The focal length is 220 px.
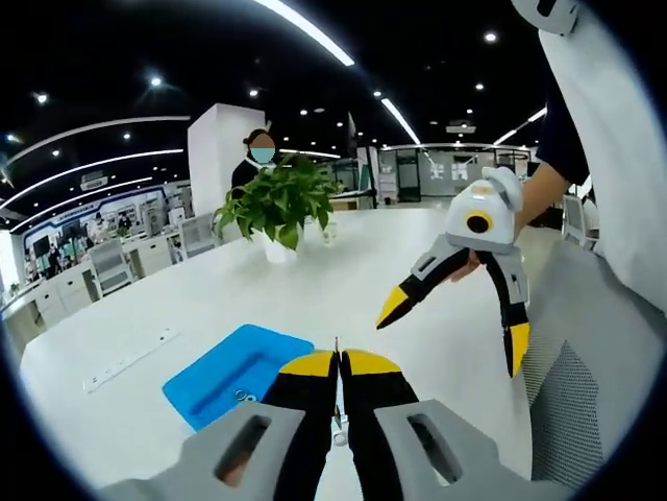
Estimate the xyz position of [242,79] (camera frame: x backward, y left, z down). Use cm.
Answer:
(-223.8, 138.2, -247.1)

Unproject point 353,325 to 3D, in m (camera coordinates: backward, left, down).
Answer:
(-0.352, -0.026, 0.123)

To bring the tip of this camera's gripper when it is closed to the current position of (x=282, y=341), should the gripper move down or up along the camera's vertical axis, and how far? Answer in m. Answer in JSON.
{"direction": "down", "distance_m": 0.058}

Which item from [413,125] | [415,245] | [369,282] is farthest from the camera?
[413,125]

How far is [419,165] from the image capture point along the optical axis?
552.7cm

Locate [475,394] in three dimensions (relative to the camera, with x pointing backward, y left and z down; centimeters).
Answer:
(-17.5, -15.8, 16.3)

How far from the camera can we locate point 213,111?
2433 millimetres

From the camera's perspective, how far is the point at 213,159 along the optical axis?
104.35 inches

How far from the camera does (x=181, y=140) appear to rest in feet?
10.92

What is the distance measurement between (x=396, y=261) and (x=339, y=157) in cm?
533.0

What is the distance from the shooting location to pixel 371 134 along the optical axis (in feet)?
16.55

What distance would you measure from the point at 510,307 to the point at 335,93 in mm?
4149

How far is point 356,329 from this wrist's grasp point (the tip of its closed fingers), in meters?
0.24

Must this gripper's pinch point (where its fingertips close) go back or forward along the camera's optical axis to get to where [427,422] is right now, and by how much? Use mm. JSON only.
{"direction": "back", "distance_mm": 70}

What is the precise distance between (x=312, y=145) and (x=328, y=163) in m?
0.65

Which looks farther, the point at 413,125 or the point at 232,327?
the point at 413,125

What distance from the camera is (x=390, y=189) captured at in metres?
5.54

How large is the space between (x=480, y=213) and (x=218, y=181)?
327.6 centimetres

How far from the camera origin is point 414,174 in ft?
17.61

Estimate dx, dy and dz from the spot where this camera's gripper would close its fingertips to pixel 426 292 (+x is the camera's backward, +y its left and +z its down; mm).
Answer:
(-111, -95, -12)

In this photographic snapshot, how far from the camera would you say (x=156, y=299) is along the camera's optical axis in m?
0.48

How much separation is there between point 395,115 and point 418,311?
4819 millimetres

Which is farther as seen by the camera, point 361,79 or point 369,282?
point 361,79

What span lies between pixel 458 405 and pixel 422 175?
608.6 cm

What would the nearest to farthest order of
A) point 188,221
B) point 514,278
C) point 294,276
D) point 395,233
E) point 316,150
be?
point 514,278
point 294,276
point 395,233
point 188,221
point 316,150

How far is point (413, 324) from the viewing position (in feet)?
1.09

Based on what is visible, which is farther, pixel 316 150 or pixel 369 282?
pixel 316 150
